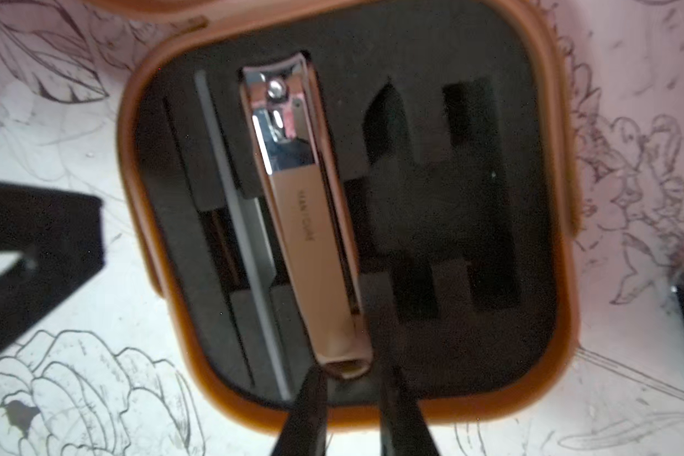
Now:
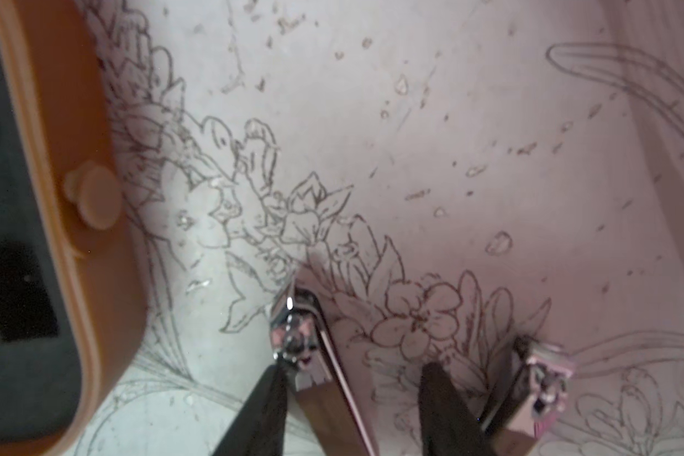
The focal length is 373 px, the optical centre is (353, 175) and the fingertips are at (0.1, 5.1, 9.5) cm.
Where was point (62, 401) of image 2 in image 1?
[528, 361]
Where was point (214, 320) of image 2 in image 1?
[605, 294]
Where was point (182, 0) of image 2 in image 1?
[605, 22]
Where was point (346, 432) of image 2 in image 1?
out of view
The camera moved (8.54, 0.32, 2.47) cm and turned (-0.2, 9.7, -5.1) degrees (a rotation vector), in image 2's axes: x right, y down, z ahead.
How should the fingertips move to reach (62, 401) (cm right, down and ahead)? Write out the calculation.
Match in image 1: (528, 361)
Lens distortion: small
With the camera's turn undone = (528, 361) rotated by (0.2, -9.7, 5.1) degrees = (440, 360)
Disparity in x = 440 − 62 = 378 px
Pixels from centre = 440 − 353 = 87 px
Depth = (focal length × move right − pixels from centre × move ahead) ÷ disparity = (373 × 8.54 − 87 × 2.47) ÷ 378 = (3185.42 − 214.89) ÷ 378 = 2970.53 ÷ 378 = 7.9 cm
Right of the camera ≈ -6.2 cm
Down from the camera ≈ 4.5 cm
From the fingertips = (right, down, depth) − fingertips = (-6.2, 4.5, 7.9) − (0.1, 5.1, 9.5) = (-6.3, -0.6, -1.6) cm
Is that point where the fingertips would close? no
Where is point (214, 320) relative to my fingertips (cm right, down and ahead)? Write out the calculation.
Match in image 1: (605, 294)
Lens distortion: small
With the camera's turn undone = (605, 294) rotated by (0.2, -9.7, 5.1) degrees = (512, 299)
Disparity in x = 512 − 214 = 298 px
Pixels from centre = 512 − 353 = 159 px
Depth = (focal length × move right − pixels from centre × move ahead) ÷ disparity = (373 × 8.54 − 159 × 2.47) ÷ 298 = (3185.42 − 392.73) ÷ 298 = 2792.69 ÷ 298 = 9.4 cm
Right of the camera ≈ -3.5 cm
Down from the camera ≈ 3.4 cm
From the fingertips = (right, down, depth) − fingertips = (-3.5, 3.4, 9.4) − (0.1, 5.1, 9.5) = (-3.6, -1.7, -0.1) cm
Is that point where the fingertips would close? maybe
